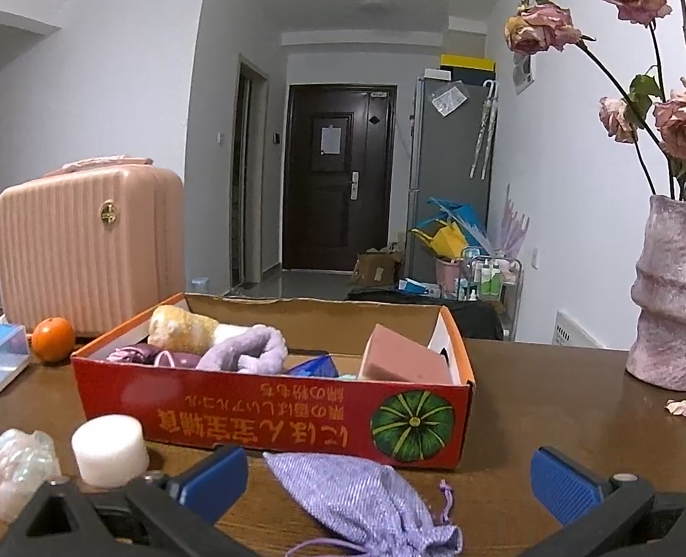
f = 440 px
[request] For this image, is the camera closer to the pink sponge block seen at column 401, row 361 or not, when compared with the spot at column 176, row 60? True or false?
[reply] True
[request] Which one is less deep in the scene, the lilac drawstring pouch seen at column 371, row 501 or the red cardboard box seen at column 284, row 416?
[reply] lilac drawstring pouch
[request] Give me the range from the camera to the white foam cylinder seen at column 108, row 448. Give it in cm. Just the number.
[reply] 25.8
[request] What's the camera depth reading for the spot at column 419, row 514 (cm)? Just the number.
[reply] 20.6
[request] Which one is more distant from the lens: the spot at column 287, row 14 or the spot at column 683, row 473?
[reply] spot at column 287, row 14
[request] Estimate the camera's range to the spot at column 375, row 130. Give it in cm. Just the number.
[reply] 455.8
